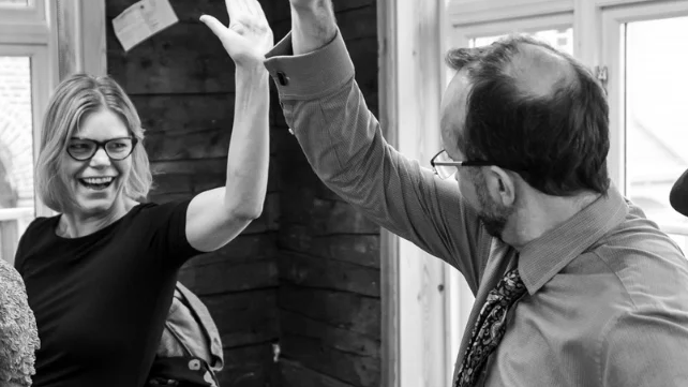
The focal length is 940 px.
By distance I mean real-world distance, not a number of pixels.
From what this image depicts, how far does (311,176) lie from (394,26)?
24.8 inches

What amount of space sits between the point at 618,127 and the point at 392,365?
101 centimetres

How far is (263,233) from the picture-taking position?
3.25 metres

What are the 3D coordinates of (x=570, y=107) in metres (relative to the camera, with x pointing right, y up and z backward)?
(0.28, 0.10, -1.15)

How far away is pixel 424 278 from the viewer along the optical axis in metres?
2.82

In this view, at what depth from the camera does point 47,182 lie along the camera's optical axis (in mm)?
1681

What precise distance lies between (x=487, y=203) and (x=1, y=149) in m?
2.03

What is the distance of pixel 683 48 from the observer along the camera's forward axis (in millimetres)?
2132

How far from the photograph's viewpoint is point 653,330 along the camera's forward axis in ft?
3.44

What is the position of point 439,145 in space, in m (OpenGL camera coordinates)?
(0.28, 0.14, -2.76)

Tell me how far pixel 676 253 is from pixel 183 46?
2140 millimetres

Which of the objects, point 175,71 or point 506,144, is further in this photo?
point 175,71

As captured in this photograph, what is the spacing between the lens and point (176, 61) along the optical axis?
9.85 feet

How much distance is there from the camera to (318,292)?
312cm

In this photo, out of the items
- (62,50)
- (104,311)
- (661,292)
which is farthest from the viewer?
(62,50)

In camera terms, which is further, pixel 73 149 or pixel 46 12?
pixel 46 12

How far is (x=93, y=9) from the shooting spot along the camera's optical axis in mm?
2793

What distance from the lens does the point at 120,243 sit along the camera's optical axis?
1.68 meters

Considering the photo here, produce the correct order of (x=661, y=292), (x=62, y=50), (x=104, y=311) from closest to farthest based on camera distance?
(x=661, y=292)
(x=104, y=311)
(x=62, y=50)

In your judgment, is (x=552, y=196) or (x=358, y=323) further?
(x=358, y=323)

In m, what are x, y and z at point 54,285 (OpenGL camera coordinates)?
(-0.50, -0.16, -1.63)

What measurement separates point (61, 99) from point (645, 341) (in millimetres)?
1119

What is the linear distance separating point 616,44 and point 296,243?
135 centimetres
